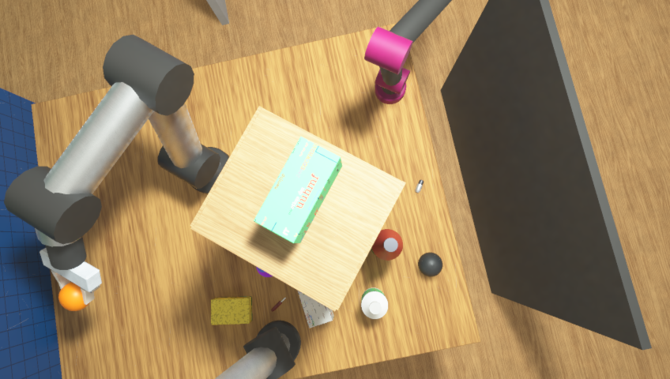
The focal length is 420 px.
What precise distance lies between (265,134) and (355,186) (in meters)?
0.161

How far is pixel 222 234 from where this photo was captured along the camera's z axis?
24.91 inches

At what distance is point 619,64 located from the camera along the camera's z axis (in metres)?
2.022

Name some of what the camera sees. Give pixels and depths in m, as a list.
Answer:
- sponge (231,310): 1.177 m
- ball (430,264): 1.133 m
- box (299,190): 0.564 m
- bottle (387,245): 0.914 m

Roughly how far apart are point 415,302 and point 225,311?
0.529 metres

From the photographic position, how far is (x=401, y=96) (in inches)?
48.46

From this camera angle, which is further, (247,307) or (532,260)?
(532,260)

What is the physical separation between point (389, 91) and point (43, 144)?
1069 millimetres

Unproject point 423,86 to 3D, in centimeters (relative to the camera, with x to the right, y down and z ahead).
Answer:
(43.3, -50.2, 206.3)

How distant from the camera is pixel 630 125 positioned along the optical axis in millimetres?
1984

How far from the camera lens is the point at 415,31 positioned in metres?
0.861

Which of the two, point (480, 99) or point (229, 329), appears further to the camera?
point (480, 99)

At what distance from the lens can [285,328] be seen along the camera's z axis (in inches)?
45.82

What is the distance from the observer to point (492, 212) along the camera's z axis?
1671mm

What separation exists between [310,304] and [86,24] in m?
2.008

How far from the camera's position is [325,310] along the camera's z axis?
112.6 centimetres

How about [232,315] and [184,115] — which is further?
[232,315]

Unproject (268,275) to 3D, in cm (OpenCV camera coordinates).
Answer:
(-17.1, 22.1, 108.5)
